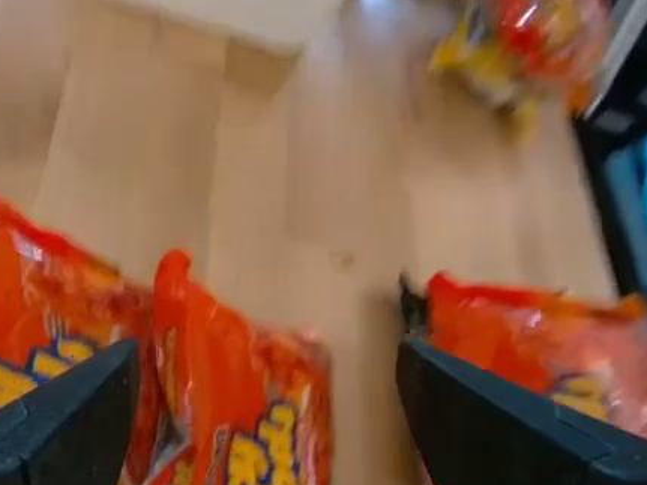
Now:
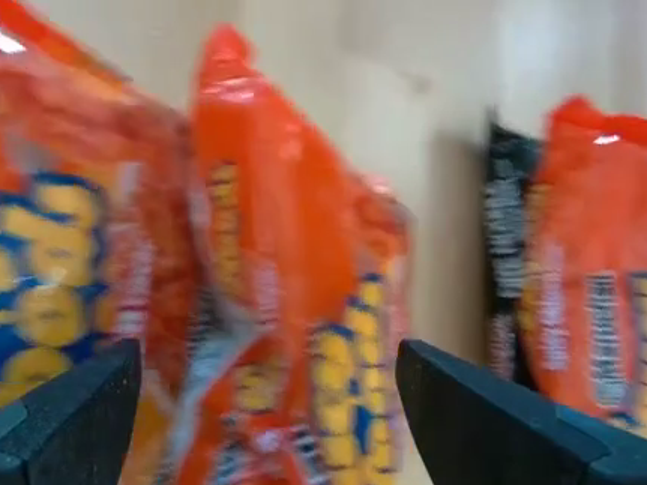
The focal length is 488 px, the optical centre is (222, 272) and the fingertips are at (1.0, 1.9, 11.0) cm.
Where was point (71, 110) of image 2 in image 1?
[82, 296]
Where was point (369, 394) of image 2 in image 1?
out of view
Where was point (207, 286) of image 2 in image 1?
[163, 409]
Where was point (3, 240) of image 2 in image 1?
[36, 376]
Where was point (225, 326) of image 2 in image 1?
[171, 436]
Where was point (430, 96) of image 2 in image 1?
[354, 266]
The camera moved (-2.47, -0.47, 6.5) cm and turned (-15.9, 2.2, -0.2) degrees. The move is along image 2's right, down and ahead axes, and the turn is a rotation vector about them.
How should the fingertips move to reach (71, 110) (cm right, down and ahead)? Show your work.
Match in image 1: (82, 296)
Lens distortion: small
With the camera's turn undone = (82, 296) rotated by (15.9, -2.2, 0.2) degrees = (58, 157)
Disparity in y = 157 − 110 = 47 px
Pixels from centre = 157 − 272 = -115 px
Depth = (focal length × move down − pixels from centre × move ahead) / disparity = (488 × (-0.47) − (-115) × 6.5) / 47 = (-229.36 − (-747.5)) / 47 = 518.14 / 47 = 11.0 cm
Right of the camera = (x − centre x) × depth / focal length = (71 − 222) × 11.0 / 488 = -3.4 cm
Down from the camera = (y − centre y) × depth / focal length = (110 − 272) × 11.0 / 488 = -3.7 cm
Offset = (right, down, depth) − fingertips = (-3.4, -3.7, 11.0) − (1.0, 1.9, 11.0) = (-4.4, -5.6, 0.0) cm
Would the fingertips close on that exact spot? no
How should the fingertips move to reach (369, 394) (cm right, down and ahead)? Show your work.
Match in image 1: out of view, so can't triangulate
Estimated depth ≈ 12.5 cm
Right of the camera = (x − centre x) × depth / focal length = (369 − 222) × 12.5 / 488 = 3.8 cm
Down from the camera = (y − centre y) × depth / focal length = (394 − 272) × 12.5 / 488 = 3.1 cm
Offset = (right, down, depth) − fingertips = (3.8, 3.1, 12.5) − (1.0, 1.9, 11.0) = (2.8, 1.2, 1.5) cm
Would the fingertips close on that exact spot? maybe
